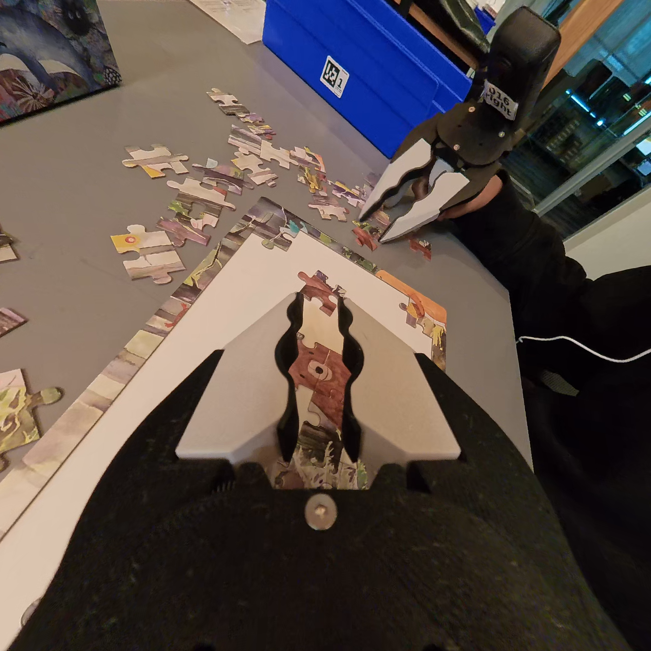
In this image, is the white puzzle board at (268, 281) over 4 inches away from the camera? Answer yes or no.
Yes.
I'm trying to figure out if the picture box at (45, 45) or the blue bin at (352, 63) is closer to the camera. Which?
The picture box.
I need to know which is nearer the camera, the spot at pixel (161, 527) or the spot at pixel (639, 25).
The spot at pixel (161, 527).
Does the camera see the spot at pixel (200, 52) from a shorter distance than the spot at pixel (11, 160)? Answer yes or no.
No.
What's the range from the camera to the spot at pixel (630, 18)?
136 inches.
